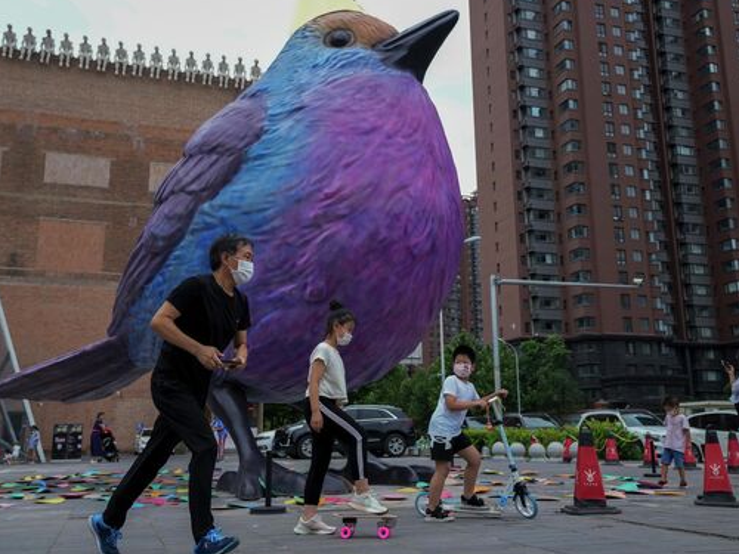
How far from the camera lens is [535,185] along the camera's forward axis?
55.7m

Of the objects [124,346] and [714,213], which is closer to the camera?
[124,346]

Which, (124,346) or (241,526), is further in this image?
(124,346)

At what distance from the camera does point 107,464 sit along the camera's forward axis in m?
19.0

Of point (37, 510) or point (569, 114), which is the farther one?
point (569, 114)

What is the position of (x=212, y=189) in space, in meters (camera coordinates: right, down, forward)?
(-1.48, -0.82, 6.76)

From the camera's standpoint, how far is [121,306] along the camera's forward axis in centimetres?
741

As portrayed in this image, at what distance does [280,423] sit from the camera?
49.2 metres

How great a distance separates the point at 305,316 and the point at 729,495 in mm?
4042

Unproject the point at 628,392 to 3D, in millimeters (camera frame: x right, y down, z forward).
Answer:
(17814, 7919, 50023)

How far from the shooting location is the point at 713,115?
5774 centimetres

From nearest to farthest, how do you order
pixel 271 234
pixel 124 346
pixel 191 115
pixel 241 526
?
pixel 241 526
pixel 271 234
pixel 124 346
pixel 191 115

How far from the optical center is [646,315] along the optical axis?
52339mm

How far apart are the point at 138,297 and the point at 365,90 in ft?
9.83

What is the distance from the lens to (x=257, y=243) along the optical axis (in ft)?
21.2

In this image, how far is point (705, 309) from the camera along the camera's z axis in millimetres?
57025

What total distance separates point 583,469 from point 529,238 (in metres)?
50.6

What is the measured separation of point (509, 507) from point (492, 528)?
1.48 m

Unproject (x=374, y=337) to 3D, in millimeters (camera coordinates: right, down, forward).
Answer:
(47, 564, 6739)

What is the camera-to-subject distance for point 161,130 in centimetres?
3271

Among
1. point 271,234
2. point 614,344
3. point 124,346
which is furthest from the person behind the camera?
point 614,344

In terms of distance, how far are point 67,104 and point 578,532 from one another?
105 feet

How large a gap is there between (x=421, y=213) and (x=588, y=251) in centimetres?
4828
